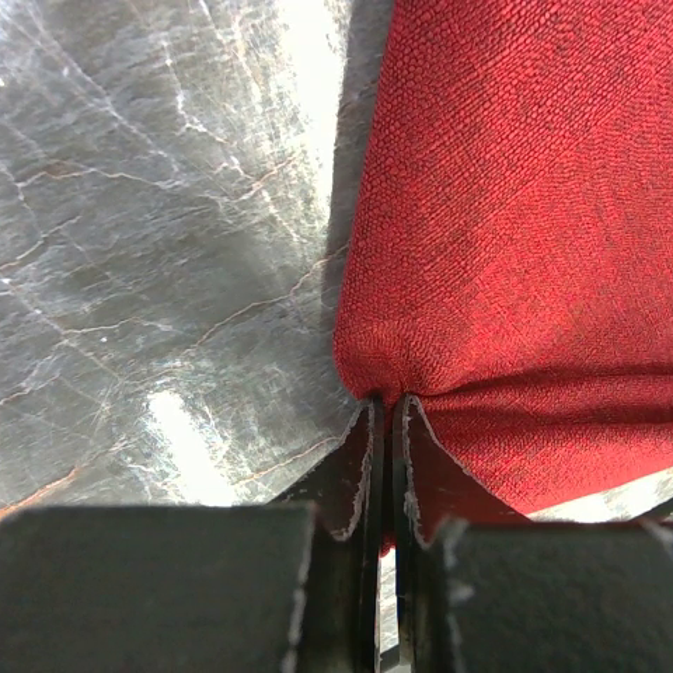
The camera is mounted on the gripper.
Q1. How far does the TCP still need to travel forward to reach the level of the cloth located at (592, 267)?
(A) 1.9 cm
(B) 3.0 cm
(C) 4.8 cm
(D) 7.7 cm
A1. B

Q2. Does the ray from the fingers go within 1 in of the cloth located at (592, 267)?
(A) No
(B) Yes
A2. A

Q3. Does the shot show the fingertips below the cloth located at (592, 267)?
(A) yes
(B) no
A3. A

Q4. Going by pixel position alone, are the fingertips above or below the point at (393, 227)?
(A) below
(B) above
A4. A

